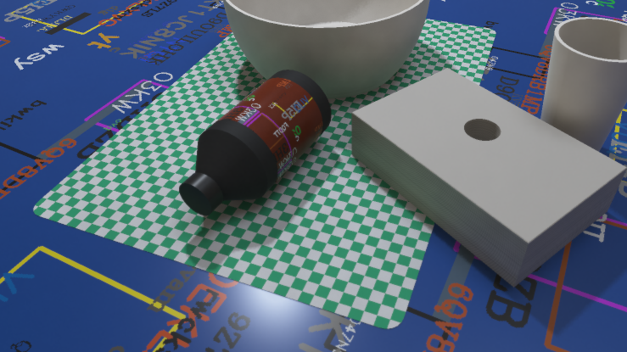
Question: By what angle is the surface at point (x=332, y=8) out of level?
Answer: 63°

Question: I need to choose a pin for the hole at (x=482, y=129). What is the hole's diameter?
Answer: 29 millimeters

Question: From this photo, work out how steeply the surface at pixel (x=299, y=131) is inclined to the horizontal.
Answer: 70°

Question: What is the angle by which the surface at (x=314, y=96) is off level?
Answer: 48°

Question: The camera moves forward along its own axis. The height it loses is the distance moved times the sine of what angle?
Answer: 43°

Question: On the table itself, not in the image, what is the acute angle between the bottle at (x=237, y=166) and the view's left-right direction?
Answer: 58°

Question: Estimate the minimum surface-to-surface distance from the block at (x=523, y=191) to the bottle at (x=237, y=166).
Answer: 23 millimeters

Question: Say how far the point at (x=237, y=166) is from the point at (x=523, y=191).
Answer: 203 millimeters

